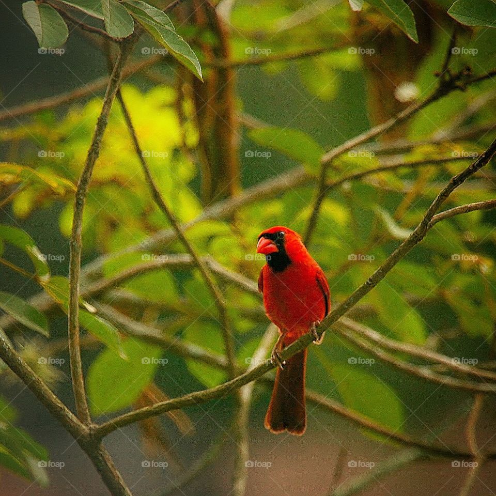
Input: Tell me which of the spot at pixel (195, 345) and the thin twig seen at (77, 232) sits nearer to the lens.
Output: thin twig seen at (77, 232)
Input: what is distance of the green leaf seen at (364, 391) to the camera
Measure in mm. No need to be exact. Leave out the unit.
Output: 946
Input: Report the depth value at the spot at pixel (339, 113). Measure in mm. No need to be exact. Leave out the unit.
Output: 1060
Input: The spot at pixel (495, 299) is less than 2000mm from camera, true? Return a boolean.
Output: True
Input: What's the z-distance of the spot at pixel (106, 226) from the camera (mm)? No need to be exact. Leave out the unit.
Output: 1094
